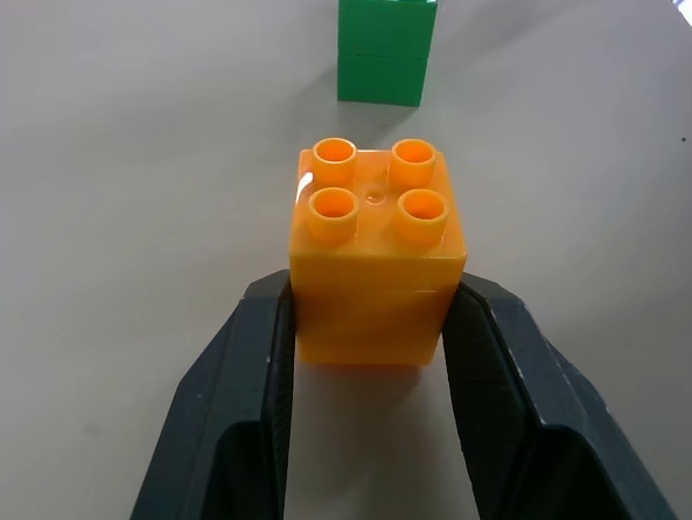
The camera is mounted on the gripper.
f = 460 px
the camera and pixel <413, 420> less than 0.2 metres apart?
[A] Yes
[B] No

A

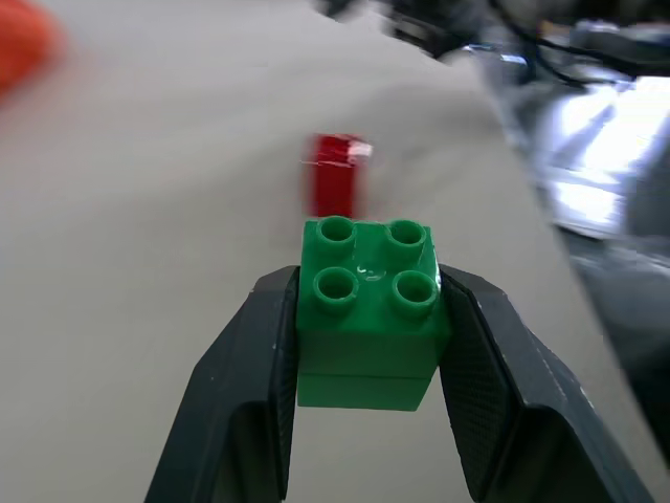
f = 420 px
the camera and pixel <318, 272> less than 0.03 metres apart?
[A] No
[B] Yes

A

